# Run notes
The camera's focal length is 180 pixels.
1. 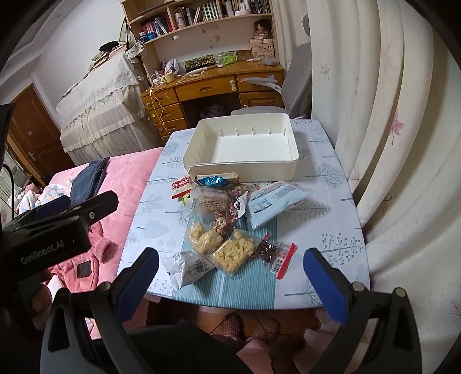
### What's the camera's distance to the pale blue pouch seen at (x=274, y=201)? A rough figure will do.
Roughly 38 centimeters from the viewpoint.

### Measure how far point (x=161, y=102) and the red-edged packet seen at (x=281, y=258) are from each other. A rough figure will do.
They're about 148 centimeters apart.

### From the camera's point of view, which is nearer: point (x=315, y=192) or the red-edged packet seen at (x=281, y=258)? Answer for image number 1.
Looks like the red-edged packet seen at (x=281, y=258).

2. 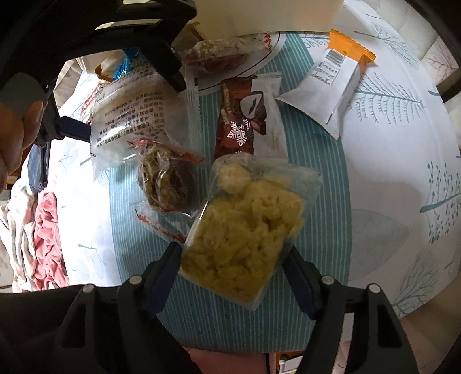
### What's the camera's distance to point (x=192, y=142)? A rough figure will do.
It's roughly 13 centimeters from the lens.

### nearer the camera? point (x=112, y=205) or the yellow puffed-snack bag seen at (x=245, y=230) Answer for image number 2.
The yellow puffed-snack bag seen at (x=245, y=230).

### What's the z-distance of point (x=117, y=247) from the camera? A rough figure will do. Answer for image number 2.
The camera is 16 centimeters from point (x=117, y=247).

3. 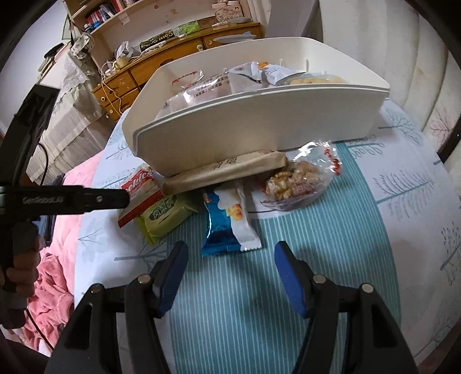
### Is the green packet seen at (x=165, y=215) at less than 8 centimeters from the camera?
No

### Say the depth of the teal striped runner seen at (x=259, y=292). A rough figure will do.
It's about 14 centimeters away.

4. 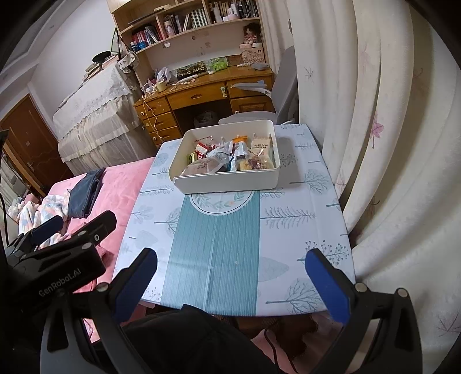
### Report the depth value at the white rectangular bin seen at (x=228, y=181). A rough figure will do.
Approximately 47 centimeters.

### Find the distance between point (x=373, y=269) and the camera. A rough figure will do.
It's roughly 26 centimeters from the lens.

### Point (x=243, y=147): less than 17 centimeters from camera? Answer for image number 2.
Yes

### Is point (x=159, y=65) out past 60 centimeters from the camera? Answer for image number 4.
Yes

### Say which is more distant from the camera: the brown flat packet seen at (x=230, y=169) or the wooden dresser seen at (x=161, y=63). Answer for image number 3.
The wooden dresser is deeper.

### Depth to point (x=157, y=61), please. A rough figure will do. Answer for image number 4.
130 centimeters or so.

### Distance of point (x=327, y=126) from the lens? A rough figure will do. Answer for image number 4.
Point (x=327, y=126) sits about 44 centimeters away.

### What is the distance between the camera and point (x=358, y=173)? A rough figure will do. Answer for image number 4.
I'd say 29 centimeters.

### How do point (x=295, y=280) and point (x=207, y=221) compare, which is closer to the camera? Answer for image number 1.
Closer: point (x=295, y=280)

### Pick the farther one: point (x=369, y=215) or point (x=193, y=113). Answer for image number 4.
That's point (x=193, y=113).

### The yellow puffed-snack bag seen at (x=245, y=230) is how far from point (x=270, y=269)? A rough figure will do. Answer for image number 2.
roughly 3 centimeters

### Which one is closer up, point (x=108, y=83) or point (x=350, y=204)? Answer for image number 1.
That would be point (x=350, y=204).

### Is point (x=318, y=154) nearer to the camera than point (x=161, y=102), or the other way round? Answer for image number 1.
Point (x=318, y=154), I think.

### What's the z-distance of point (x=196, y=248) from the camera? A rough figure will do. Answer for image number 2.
10 centimeters from the camera.

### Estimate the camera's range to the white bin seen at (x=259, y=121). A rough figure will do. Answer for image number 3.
It's about 15 centimeters away.

